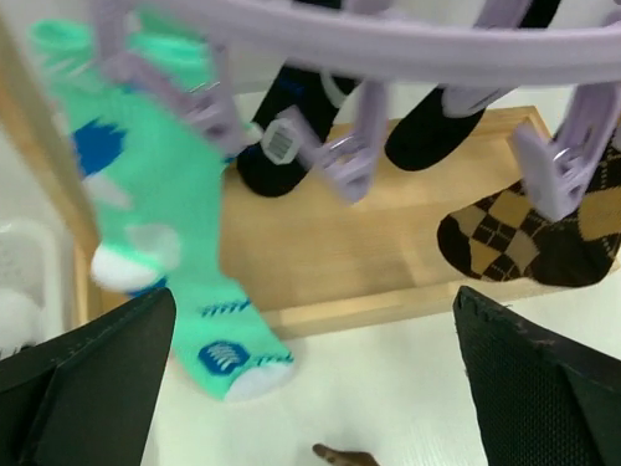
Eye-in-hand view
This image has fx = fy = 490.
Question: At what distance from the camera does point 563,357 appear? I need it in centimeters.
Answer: Around 9.0 centimeters.

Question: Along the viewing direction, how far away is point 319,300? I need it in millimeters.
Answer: Around 524 millimeters.

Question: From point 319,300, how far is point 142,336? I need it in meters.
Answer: Around 0.407 meters.

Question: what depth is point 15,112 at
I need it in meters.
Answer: Around 0.292 meters.

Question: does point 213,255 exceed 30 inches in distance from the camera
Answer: No.

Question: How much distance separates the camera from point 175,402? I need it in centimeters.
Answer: Around 46.3 centimeters.

